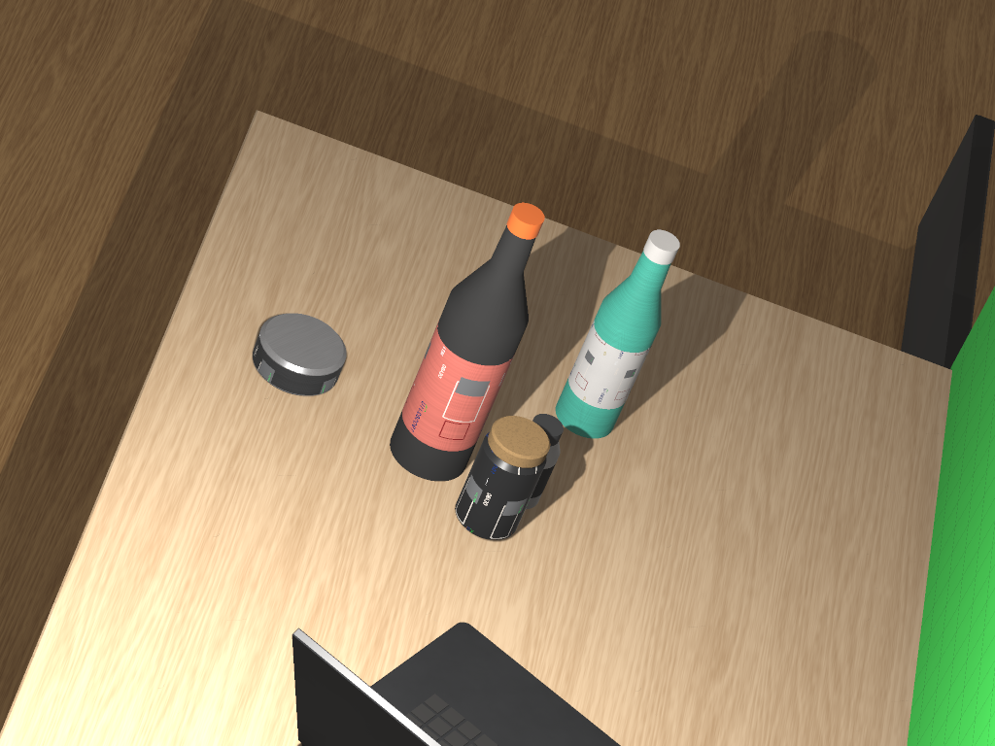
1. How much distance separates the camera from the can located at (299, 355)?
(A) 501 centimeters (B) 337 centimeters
(B) 337 centimeters
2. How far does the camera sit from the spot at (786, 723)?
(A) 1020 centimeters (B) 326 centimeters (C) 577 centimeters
(B) 326 centimeters
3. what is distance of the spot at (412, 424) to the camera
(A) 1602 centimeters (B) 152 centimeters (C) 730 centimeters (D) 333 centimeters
(D) 333 centimeters
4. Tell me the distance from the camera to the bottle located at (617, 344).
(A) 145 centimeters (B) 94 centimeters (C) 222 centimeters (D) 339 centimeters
(D) 339 centimeters
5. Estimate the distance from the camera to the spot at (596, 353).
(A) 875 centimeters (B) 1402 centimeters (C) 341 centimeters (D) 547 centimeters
(C) 341 centimeters
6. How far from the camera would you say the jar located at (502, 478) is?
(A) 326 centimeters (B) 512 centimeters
(A) 326 centimeters
